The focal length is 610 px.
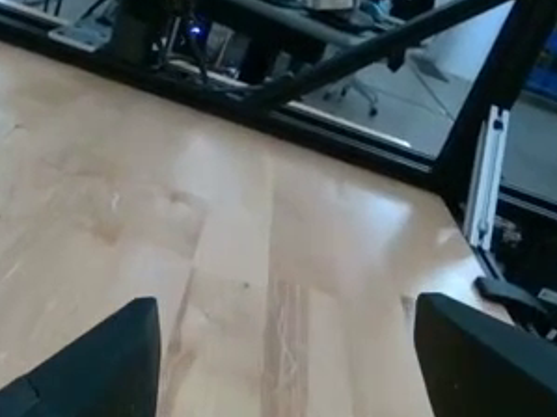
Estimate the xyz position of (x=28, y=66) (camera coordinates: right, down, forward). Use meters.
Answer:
(-0.236, -0.134, 0.550)

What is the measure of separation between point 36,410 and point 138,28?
1.925 feet

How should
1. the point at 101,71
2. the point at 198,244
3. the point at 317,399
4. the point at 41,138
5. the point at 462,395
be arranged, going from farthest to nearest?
1. the point at 101,71
2. the point at 41,138
3. the point at 198,244
4. the point at 317,399
5. the point at 462,395

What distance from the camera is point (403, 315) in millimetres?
388

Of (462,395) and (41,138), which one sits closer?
(462,395)

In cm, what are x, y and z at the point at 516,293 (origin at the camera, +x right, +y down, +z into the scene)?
(17.7, 6.4, 46.8)

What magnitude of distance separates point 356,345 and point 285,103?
0.343 metres

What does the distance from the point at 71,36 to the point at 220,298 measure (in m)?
0.401

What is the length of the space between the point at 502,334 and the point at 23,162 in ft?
1.184

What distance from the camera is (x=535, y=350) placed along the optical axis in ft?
0.270

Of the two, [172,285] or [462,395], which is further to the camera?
[172,285]

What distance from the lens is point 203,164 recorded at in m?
0.490

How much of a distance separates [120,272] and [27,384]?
0.255 meters

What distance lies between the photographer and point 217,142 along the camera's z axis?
1.790 ft

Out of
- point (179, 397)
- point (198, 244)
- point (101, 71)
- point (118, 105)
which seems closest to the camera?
point (179, 397)

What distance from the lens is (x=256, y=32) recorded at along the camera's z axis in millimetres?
1037

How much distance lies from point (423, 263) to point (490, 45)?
0.834ft

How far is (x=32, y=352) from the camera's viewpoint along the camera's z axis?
0.245 meters

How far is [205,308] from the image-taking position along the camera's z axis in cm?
31.8

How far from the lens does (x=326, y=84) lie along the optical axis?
24.11 inches

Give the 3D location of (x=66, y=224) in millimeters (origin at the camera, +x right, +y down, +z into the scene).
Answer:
(-123, 9, 341)

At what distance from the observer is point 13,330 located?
251 millimetres

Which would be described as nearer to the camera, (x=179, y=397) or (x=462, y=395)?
(x=462, y=395)
